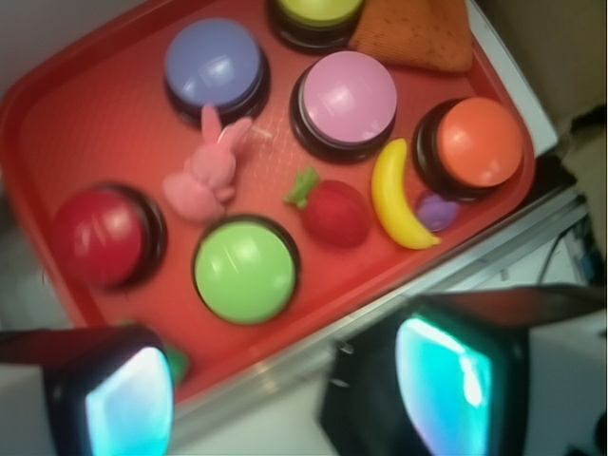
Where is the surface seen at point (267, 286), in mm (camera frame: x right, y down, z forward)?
(-16, 40, 231)

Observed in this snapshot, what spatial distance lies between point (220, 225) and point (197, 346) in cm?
10.2

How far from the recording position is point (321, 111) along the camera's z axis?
230 mm

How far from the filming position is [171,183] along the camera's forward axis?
233 mm

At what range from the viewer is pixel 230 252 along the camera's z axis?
229 millimetres

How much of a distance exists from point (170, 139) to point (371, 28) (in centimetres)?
18.5

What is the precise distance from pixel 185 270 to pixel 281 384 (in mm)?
121

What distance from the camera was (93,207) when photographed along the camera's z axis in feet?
0.74

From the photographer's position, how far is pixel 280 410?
25.3 cm

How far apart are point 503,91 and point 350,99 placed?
0.15 metres

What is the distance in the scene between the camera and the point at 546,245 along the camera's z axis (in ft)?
0.86

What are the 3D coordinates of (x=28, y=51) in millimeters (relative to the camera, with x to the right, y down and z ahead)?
(-216, -150, 232)

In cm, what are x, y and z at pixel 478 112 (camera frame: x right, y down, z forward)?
(15.0, -9.5, 23.8)

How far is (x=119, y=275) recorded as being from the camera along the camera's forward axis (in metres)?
0.23

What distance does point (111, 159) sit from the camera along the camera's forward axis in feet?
0.83

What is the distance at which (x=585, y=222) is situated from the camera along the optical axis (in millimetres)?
266

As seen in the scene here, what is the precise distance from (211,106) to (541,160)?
0.988 ft

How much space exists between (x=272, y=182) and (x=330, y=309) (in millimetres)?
112
